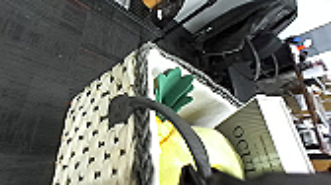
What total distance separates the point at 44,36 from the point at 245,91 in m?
1.312

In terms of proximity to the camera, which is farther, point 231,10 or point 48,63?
point 231,10

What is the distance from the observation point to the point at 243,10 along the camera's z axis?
1110mm

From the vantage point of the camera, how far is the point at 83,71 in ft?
3.137

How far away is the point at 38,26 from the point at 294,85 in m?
2.707

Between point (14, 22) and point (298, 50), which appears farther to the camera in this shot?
point (298, 50)

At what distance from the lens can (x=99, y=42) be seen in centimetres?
107.7

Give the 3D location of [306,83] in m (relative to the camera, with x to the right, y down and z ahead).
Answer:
(1.402, -0.135, 1.718)

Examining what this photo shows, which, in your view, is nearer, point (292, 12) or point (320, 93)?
point (292, 12)

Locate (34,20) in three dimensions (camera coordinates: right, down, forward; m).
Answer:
(-0.620, -0.371, 0.845)

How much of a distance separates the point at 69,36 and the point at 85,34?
0.096m

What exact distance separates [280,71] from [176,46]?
152.0 centimetres

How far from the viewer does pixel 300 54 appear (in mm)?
1821

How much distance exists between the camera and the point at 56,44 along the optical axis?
0.889 metres

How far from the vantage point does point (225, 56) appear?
1247mm

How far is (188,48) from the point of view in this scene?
5.884ft

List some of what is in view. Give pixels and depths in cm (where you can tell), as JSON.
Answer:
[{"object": "floor", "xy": [44, 59], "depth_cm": 83.2}, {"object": "pale box", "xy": [261, 132], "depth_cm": 34.2}, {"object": "basket", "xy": [99, 142]}, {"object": "yellow pineapple toy", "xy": [172, 142]}, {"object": "dark handle", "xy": [162, 111]}]

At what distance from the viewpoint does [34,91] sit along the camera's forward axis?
768 millimetres
